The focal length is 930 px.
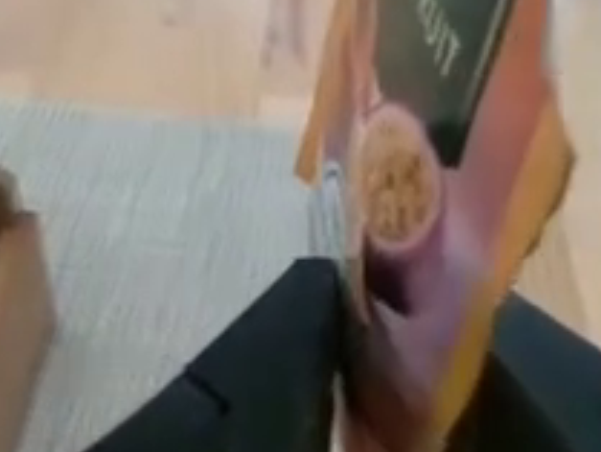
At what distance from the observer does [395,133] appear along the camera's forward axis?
0.093 meters

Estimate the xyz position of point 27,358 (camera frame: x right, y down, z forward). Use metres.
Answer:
(-0.081, 0.038, 0.278)

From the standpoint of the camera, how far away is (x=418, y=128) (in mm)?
88

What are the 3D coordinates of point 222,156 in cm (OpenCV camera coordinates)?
(-3.1, -2.8, 36.6)

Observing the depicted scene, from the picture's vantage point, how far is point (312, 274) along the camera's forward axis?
0.326ft

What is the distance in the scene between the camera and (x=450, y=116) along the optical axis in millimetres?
83

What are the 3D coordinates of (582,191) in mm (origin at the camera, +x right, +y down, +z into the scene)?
(110, -14, 365)

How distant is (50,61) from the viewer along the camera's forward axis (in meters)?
0.404

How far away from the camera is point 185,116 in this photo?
382 mm

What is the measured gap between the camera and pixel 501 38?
74mm

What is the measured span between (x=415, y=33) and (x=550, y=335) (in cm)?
3.1

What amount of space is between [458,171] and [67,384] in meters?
0.232

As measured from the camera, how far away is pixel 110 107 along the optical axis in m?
0.384

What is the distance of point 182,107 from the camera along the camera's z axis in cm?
38.7

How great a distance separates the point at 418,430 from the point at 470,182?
0.073 feet

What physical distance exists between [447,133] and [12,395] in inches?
8.37
